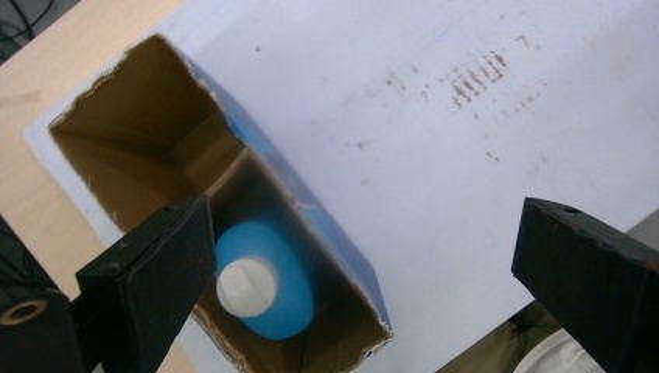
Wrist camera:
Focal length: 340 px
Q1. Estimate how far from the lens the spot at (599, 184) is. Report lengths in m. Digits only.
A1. 0.370

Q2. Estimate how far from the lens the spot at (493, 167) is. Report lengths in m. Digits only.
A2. 0.370

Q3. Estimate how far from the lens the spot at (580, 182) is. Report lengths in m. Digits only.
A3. 0.370

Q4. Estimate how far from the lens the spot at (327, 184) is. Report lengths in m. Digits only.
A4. 0.369

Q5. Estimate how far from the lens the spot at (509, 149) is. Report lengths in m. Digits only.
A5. 0.369

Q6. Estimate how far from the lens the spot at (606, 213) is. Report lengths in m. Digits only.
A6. 0.371

